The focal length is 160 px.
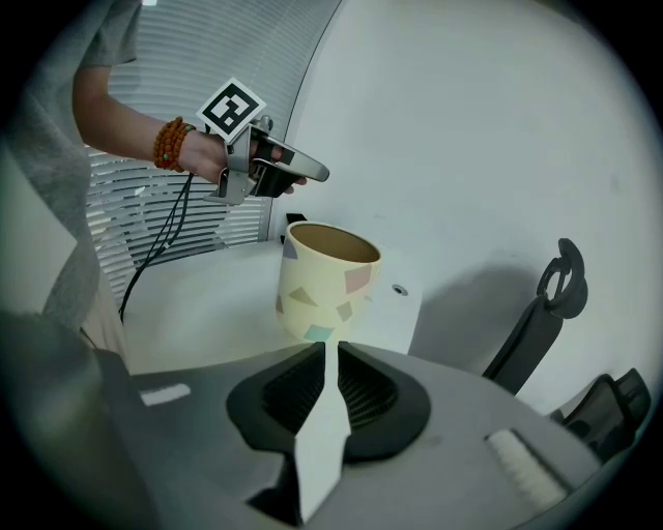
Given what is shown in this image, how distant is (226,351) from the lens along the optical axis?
0.218 metres

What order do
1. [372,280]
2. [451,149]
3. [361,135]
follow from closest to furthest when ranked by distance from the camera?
1. [372,280]
2. [451,149]
3. [361,135]

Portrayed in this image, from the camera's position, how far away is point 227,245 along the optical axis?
0.501 meters

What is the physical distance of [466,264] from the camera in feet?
1.560

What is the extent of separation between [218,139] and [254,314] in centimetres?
31.6

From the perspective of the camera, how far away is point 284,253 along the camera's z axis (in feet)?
0.824

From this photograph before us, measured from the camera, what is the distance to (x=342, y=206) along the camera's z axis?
28.06 inches

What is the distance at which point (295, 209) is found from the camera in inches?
25.33

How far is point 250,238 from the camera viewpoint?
568mm

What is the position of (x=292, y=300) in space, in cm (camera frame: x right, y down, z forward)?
(-6.6, 6.1, 25.5)

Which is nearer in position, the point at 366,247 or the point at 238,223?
the point at 366,247

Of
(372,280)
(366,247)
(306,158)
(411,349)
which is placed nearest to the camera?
(306,158)

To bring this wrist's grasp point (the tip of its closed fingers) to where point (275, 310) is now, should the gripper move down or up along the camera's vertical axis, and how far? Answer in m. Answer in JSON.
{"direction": "down", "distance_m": 0.051}

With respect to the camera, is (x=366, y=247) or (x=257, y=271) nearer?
(x=366, y=247)

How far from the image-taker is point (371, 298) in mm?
480

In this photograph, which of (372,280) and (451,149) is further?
(451,149)

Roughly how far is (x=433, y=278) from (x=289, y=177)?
0.616 meters

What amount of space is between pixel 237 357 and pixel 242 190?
0.865 feet

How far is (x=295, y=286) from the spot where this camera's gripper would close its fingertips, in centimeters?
14.3

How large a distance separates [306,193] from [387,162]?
36.7 cm

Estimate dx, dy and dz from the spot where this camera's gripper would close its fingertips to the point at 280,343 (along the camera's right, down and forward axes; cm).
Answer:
(-9.1, 9.6, 16.3)

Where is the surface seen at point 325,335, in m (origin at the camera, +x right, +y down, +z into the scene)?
(-0.011, 0.136, 0.281)

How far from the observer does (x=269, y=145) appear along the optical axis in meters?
0.168

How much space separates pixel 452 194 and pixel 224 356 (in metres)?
0.775

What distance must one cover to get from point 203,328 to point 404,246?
68.2 centimetres

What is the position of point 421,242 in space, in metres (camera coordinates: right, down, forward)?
(0.351, -0.086, 0.560)

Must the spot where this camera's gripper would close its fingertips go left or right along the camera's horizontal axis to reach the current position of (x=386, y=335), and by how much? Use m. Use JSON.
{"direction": "right", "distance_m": 0.145}
